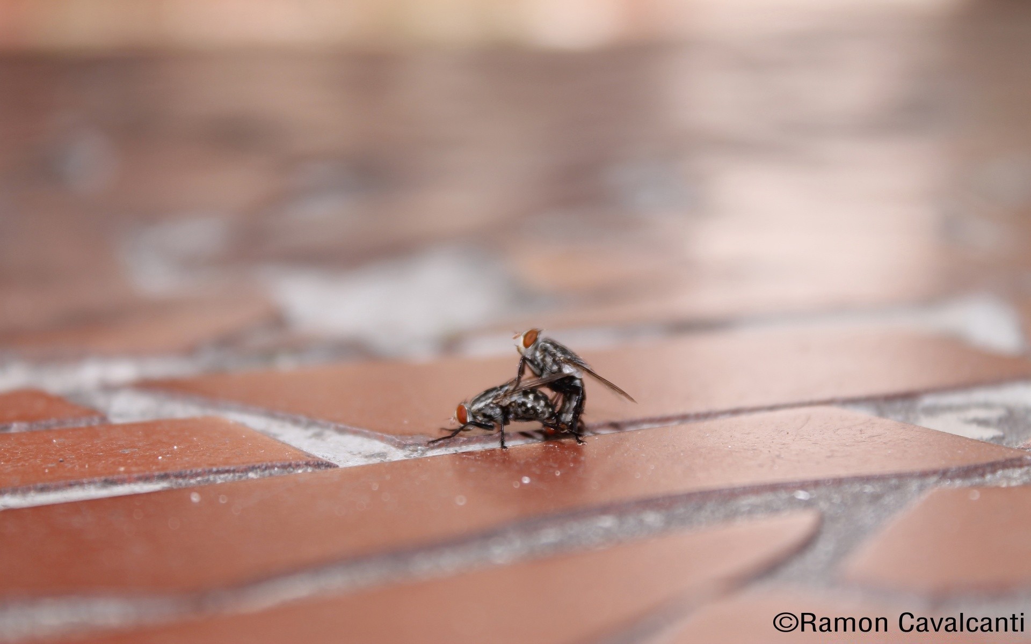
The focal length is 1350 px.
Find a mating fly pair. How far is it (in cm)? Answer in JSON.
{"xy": [531, 395], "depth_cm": 8.7}
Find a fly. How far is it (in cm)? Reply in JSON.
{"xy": [505, 410], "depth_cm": 8.7}
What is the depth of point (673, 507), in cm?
7.6
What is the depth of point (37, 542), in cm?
7.3
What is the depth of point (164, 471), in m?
0.082
